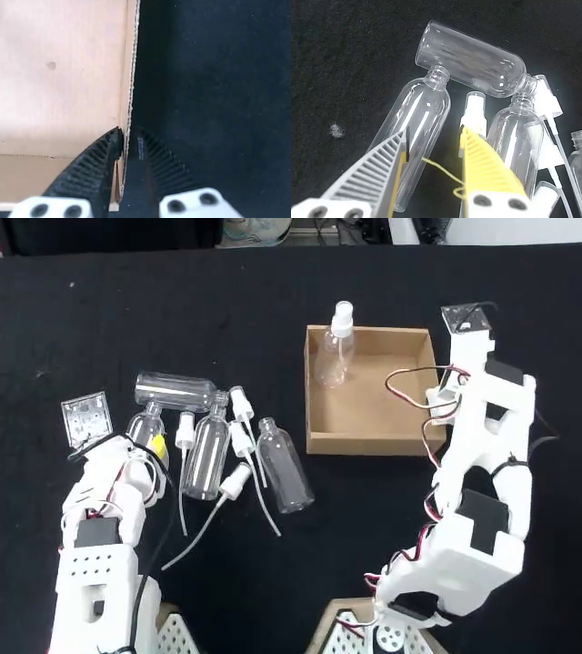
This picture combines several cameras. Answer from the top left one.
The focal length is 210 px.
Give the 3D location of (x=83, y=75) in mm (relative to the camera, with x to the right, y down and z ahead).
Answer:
(-43, -22, 148)

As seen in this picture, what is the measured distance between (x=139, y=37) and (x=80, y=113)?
70 millimetres

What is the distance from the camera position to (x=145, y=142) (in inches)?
4.51

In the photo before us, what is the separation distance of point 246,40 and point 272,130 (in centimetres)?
8.1

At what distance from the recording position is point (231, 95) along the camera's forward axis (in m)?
0.168

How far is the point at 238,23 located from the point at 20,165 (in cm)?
18.7

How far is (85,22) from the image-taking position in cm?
14.5

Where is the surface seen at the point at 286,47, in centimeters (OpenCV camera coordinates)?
(11.4, -4.6, 16.4)

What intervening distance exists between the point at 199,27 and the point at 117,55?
64 mm

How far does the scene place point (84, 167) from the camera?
0.322 ft

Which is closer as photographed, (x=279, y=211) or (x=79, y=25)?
(x=79, y=25)

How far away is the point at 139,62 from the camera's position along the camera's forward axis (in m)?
0.155

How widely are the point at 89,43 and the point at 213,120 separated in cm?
11.4

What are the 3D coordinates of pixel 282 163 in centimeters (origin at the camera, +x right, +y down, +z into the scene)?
(12.8, 5.3, 18.8)

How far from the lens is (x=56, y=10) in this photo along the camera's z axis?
5.56 inches

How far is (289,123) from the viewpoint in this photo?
0.589 feet

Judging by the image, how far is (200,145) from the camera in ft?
0.574

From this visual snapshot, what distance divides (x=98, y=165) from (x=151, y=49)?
9.3cm

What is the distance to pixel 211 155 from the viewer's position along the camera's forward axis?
7.02 inches
